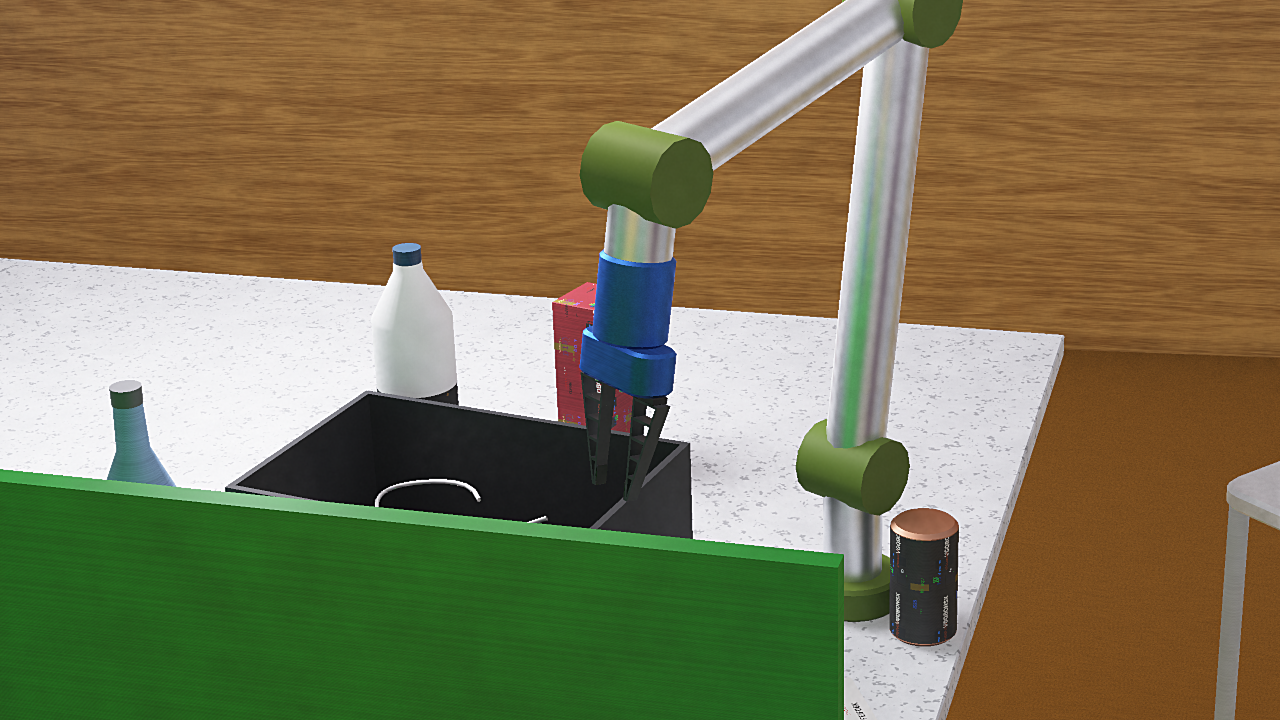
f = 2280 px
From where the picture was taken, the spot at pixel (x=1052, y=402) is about 4.6 m away.
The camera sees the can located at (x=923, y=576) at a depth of 2.2 m.
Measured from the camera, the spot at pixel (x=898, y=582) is 2.2 m away.
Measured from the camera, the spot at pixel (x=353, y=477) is 2.4 m away.
